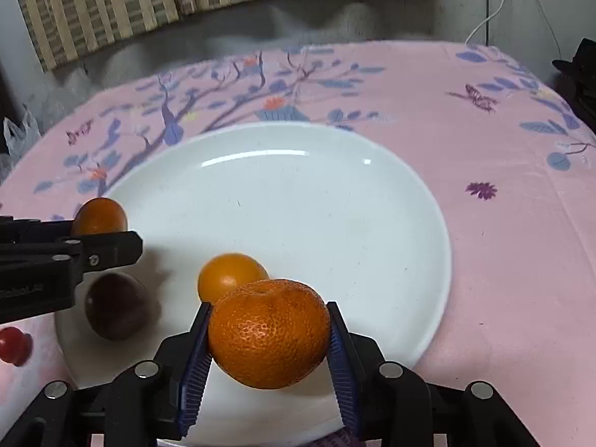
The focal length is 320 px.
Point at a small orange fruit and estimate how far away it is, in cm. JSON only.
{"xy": [229, 274], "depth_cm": 15.7}
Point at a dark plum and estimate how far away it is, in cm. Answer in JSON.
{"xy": [117, 304], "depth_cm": 15.4}
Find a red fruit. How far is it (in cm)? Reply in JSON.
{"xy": [12, 343], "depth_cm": 17.4}
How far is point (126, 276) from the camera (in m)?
0.167
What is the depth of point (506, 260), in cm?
16.3
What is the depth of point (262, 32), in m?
0.872
